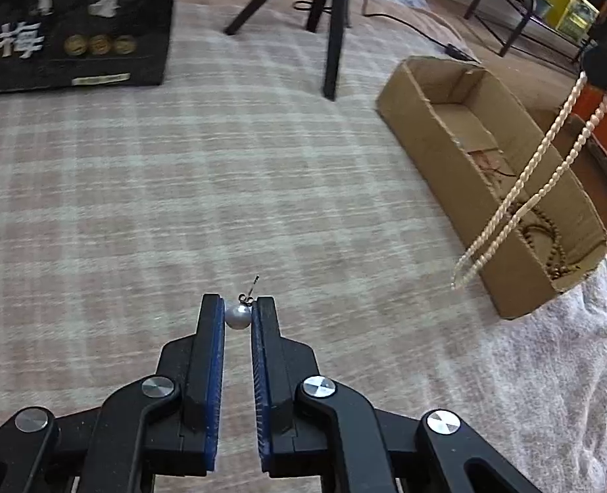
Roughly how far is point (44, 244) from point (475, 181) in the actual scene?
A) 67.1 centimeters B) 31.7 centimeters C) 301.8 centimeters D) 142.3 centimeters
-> B) 31.7 centimeters
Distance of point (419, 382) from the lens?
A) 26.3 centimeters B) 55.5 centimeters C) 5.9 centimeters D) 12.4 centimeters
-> A) 26.3 centimeters
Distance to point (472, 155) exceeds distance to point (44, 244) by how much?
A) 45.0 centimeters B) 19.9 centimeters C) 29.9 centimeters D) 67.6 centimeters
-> B) 19.9 centimeters
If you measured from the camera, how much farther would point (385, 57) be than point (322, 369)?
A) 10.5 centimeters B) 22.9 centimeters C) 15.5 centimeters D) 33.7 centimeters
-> B) 22.9 centimeters
